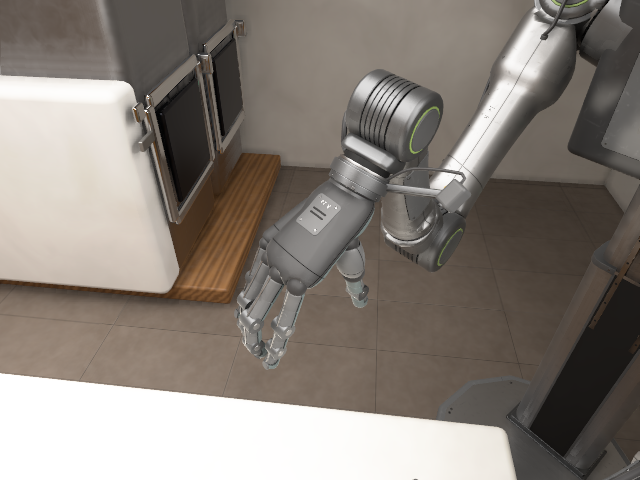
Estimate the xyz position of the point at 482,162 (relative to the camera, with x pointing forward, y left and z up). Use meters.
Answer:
(0.709, -0.255, 0.121)

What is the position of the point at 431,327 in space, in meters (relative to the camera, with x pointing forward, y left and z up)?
(2.068, -0.510, -0.400)

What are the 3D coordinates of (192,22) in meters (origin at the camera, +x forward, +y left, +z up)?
(2.116, 0.596, 1.017)

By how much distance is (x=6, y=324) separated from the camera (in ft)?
6.80

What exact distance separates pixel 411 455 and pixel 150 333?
1.63 metres

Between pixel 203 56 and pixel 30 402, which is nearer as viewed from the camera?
pixel 30 402

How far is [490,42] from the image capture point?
258.0 centimetres

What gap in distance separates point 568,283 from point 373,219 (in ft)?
3.57

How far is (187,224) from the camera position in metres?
2.21

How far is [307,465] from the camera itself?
670 millimetres

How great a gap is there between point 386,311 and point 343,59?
1555 mm

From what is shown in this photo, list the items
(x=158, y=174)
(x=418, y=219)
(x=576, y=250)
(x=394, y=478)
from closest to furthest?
1. (x=418, y=219)
2. (x=394, y=478)
3. (x=158, y=174)
4. (x=576, y=250)

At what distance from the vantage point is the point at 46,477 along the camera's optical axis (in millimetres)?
655

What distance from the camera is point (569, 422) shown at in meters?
1.25

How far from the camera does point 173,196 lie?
75.77 inches

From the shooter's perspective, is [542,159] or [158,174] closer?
[158,174]

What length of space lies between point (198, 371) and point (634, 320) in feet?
5.03

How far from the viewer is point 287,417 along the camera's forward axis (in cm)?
73.0

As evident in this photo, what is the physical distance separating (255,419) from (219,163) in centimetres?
209.4

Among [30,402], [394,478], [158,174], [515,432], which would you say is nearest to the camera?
[394,478]

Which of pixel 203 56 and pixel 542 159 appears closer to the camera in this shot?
pixel 203 56

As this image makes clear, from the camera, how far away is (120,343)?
6.529 ft

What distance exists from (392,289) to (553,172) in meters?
1.59
